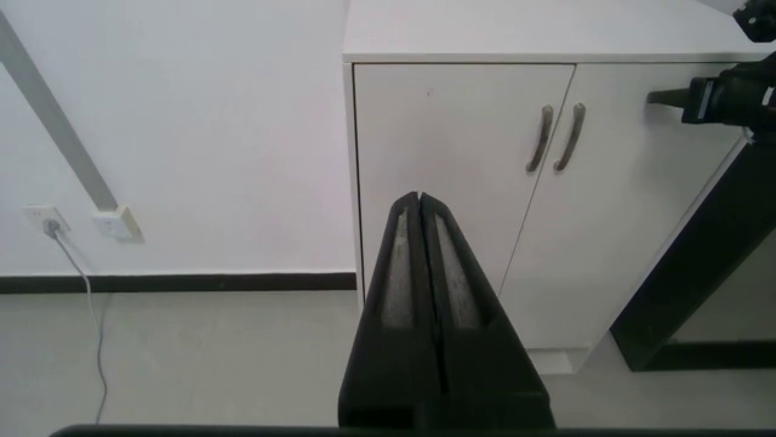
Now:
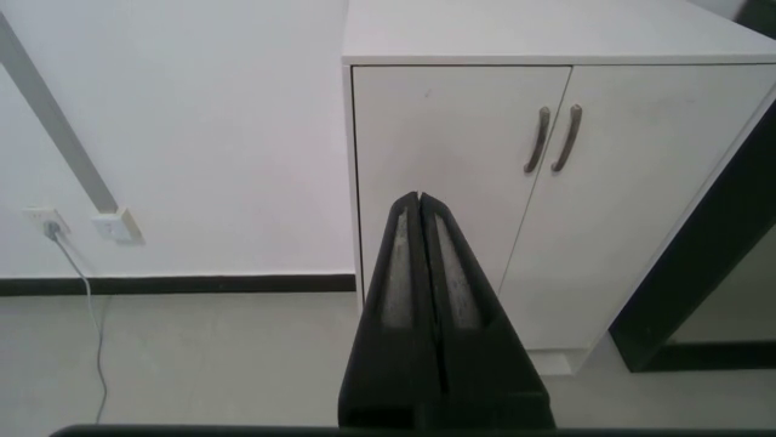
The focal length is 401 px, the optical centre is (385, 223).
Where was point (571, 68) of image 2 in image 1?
[575, 66]
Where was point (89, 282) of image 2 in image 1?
[89, 280]
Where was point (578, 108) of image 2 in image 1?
[582, 107]
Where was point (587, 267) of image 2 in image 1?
[588, 267]
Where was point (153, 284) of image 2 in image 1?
[153, 283]
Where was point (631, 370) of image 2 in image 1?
[632, 369]
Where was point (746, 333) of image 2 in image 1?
[747, 332]
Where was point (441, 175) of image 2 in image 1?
[443, 174]
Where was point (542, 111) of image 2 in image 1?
[545, 109]
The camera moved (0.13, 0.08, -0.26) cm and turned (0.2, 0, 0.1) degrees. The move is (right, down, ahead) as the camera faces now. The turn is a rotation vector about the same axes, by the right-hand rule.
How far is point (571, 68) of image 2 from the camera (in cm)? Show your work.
In image 1: (575, 66)
Lens distortion: small
Without the rotation = (575, 66) rotated by (-0.2, 0, -0.1) degrees = (574, 67)
Parallax in x = 574 - 571 = 3 px, too small to triangulate
Estimated depth ≈ 41.8 cm
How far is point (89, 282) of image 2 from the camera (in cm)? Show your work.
In image 1: (89, 280)
Lens distortion: small
Without the rotation = (89, 280) rotated by (-0.2, 0, -0.1) degrees = (89, 282)
Parallax in x = 89 - 89 = 0 px, too small to triangulate
Estimated depth ≈ 103.7 cm
